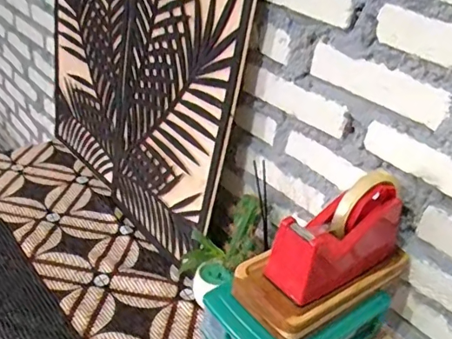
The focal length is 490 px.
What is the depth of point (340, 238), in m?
0.51
